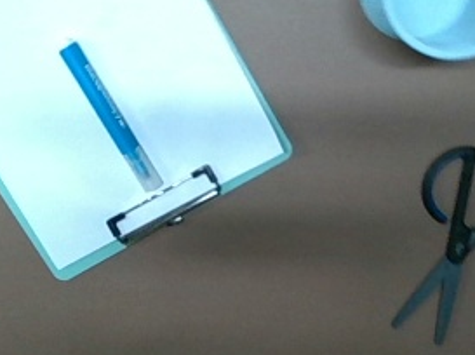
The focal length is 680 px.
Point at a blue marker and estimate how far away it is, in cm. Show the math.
Pixel: (73, 56)
Endpoints: (67, 47), (155, 189)
Size in the image = √((155 − 67)² + (189 − 47)²) = 167 px
Physical size ≈ 12.8 cm
Distance from the camera = focal length × physical size / size in the image = 680 × 12.8 / 167 = 52.1 cm
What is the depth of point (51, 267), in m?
0.555
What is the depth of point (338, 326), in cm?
55.3
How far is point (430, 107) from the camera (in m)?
0.511
